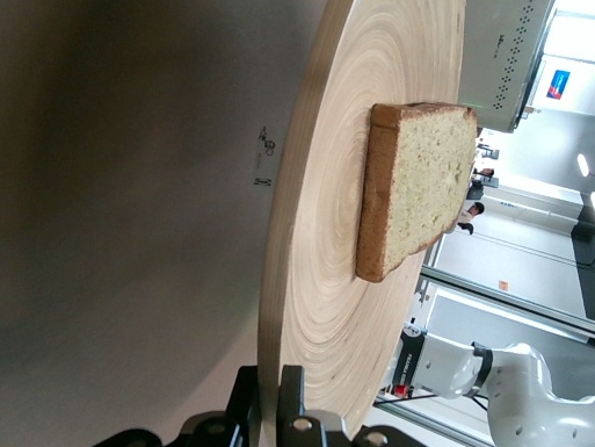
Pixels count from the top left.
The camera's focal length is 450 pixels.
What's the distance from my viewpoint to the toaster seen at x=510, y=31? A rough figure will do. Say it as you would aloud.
Six hundred seven millimetres
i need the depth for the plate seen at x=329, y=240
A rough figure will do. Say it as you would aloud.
Two hundred eighteen millimetres
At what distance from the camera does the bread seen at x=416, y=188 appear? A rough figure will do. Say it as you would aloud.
Two hundred fifty-five millimetres
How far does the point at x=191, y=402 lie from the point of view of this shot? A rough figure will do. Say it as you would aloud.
Three hundred thirty-eight millimetres
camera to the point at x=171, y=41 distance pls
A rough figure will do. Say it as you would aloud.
Two hundred six millimetres
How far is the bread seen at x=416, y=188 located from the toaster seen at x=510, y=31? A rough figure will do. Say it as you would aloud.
Four hundred eighty-three millimetres
